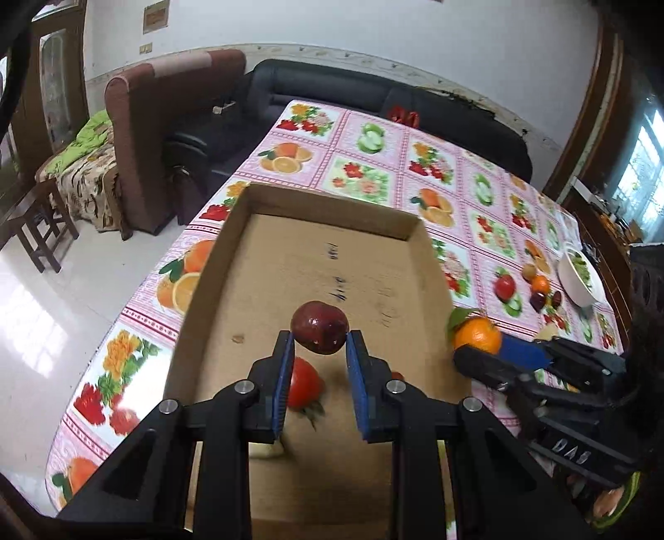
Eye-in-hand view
### What's the range from the camera to pixel x=191, y=190?
~112.9 cm

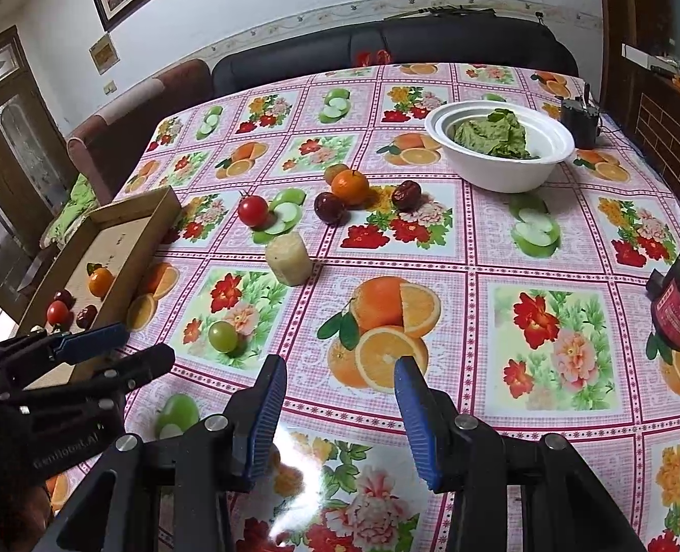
### What's the range from the camera to pixel x=334, y=41?
~116.7 cm

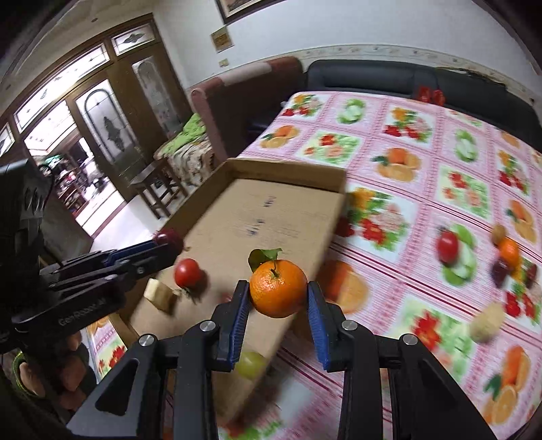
### What's the range from the camera to pixel x=385, y=396?
~10.4 cm

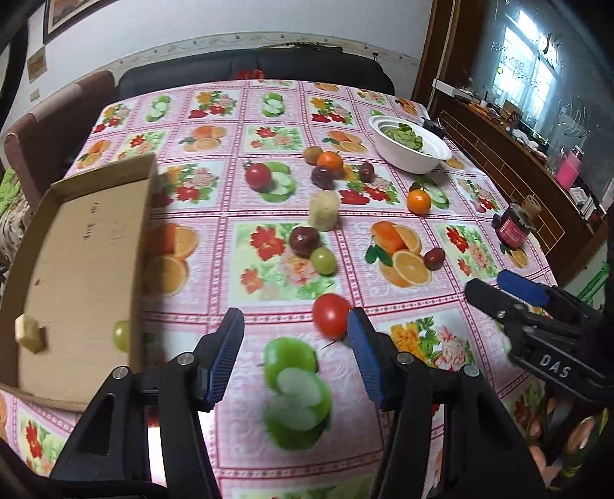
### What's the range from the camera to pixel x=382, y=228?
~25.8 cm

